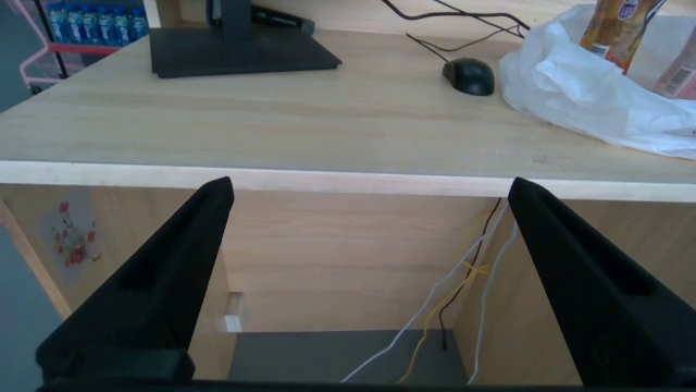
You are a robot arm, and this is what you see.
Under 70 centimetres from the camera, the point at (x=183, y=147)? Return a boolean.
True
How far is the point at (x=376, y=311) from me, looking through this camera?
About 113.8 centimetres
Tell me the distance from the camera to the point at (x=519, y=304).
About 84.0 centimetres
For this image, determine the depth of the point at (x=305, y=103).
About 37.1 centimetres
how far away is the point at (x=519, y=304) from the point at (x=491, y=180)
About 67.5 centimetres
